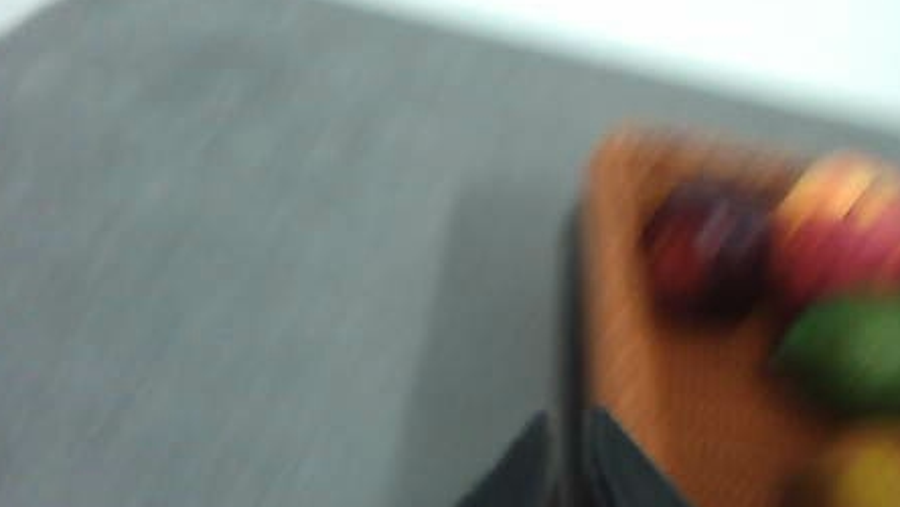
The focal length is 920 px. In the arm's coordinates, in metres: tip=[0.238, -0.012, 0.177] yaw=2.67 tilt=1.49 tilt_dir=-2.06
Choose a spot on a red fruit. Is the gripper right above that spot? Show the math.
Red fruit: pixel (708, 234)
Where the gripper would land: below the image
Offset right in the image ~ 0.078 m
Offset up in the image ~ 0.264 m
Image right, in the arm's axes = (cos(yaw), sin(yaw)) = (cos(2.67), sin(2.67)) = (-0.891, 0.454)
Image up, in the arm's axes = (-sin(yaw), cos(yaw)) = (-0.454, -0.891)
Move = offset right * image right + offset up * image up = 0.078 * (-0.891, 0.454) + 0.264 * (-0.454, -0.891) = (-0.189, -0.200) m
New position = tip + move = (0.238, -0.012) + (-0.189, -0.200) = (0.049, -0.212) m
Distance to move = sqrt((-0.189)**2 + (-0.200)**2) = 0.275 m
Lined up (within 0.02 m)? 0.275 >= 0.02, so no
